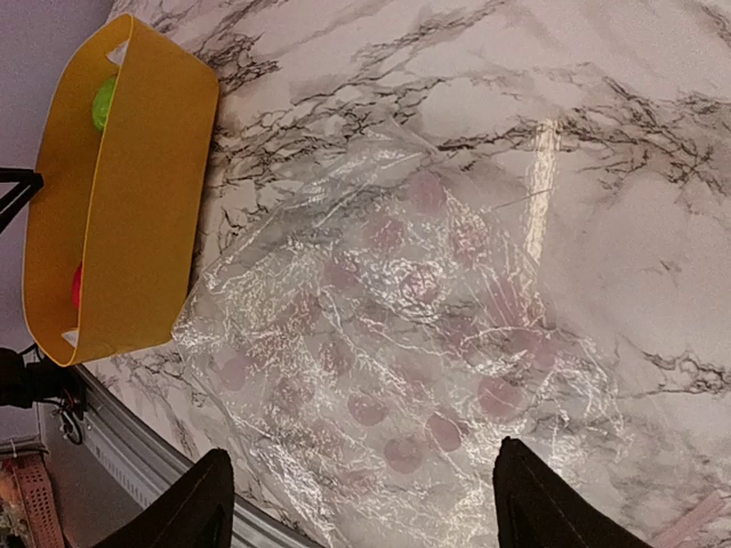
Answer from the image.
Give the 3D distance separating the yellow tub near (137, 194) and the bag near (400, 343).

Roughly 22.1 cm in a straight line.

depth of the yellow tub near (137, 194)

Looks like 26.6 cm.

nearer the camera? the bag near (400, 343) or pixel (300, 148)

Closer: the bag near (400, 343)

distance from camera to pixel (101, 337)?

About 25.7 cm.

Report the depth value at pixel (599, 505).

It's roughly 17.4 cm from the lens.

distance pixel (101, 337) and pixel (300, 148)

It's about 21.3 cm.

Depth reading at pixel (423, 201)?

The camera is 24.0 cm from pixel (423, 201).

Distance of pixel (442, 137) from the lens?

That's 23.5 cm.

